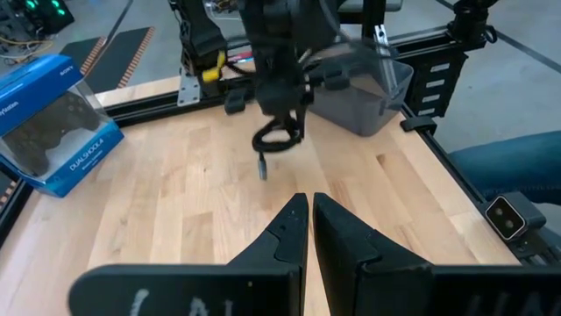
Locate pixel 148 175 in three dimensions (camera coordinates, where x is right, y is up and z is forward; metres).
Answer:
(-0.246, -0.027, 0.520)

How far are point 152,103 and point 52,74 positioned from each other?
0.216 metres

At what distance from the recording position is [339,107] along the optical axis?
19.60 inches

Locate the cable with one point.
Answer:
(276, 140)

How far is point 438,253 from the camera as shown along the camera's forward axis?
0.354 m

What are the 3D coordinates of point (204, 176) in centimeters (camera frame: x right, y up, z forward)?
(-13.7, -2.8, 50.0)

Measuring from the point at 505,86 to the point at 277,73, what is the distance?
2.135 meters

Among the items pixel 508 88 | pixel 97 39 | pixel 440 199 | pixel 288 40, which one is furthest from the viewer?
pixel 97 39

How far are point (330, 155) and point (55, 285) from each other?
453 millimetres

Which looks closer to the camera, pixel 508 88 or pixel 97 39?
pixel 508 88

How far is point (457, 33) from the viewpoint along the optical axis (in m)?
0.657

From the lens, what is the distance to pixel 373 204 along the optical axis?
416 mm

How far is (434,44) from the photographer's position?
0.679m

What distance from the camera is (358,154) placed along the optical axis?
488 mm

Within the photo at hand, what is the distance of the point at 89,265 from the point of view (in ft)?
1.343

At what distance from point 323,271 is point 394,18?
10.868 feet

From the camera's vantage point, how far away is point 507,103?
174.6 centimetres

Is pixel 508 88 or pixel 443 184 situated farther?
pixel 508 88
